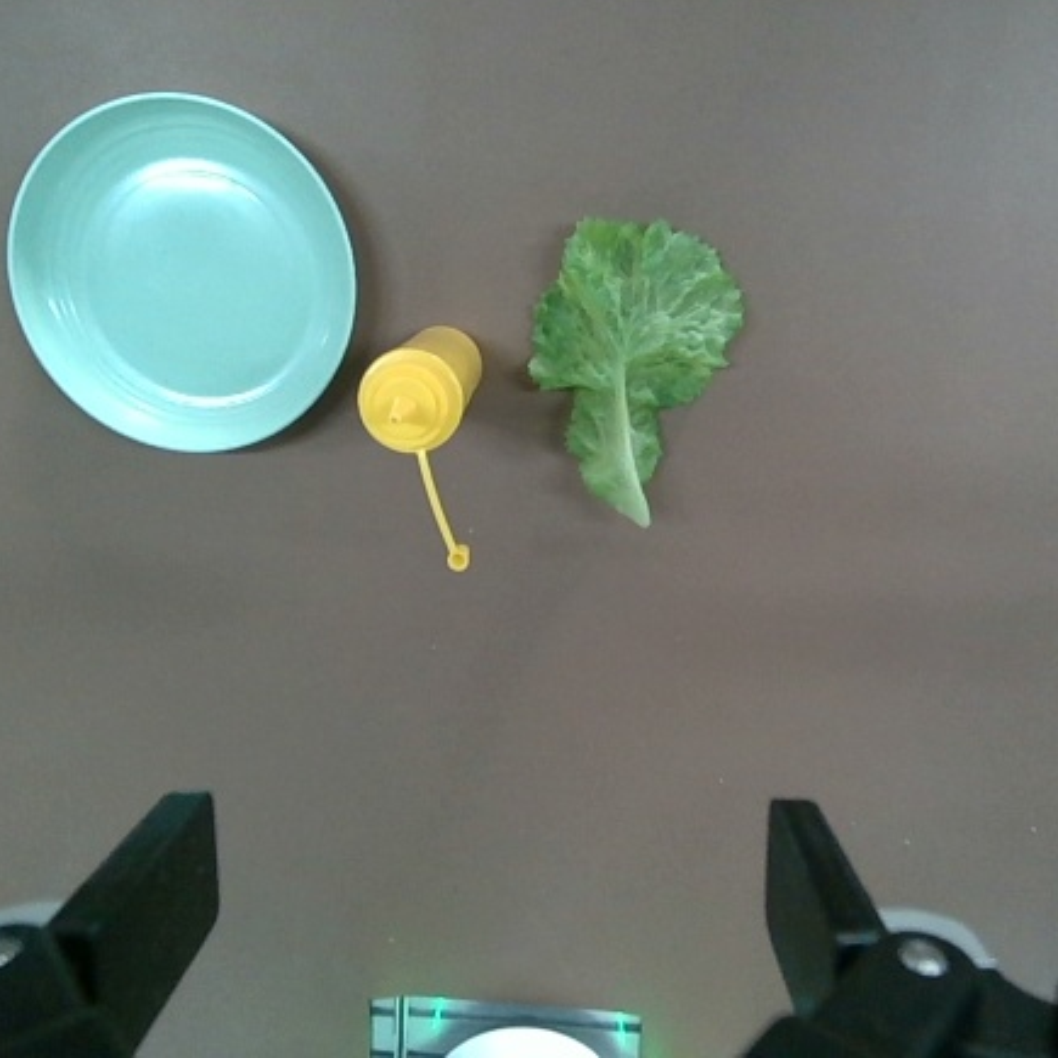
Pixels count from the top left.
1. Which way must the mint-green plate seen at (181,268) move to reach the yellow squeeze bottle seen at (419,387), left or right?
Right.
2. For the mint-green plate seen at (181,268), the stationary target, which direction must the green lettuce leaf seen at (640,314) be moved horizontally in the image?
Left.
3. Would the mint-green plate seen at (181,268) turn out narrow enough for fingers spreading to 10 inches? Write 1 for yes and 0 for no.
1
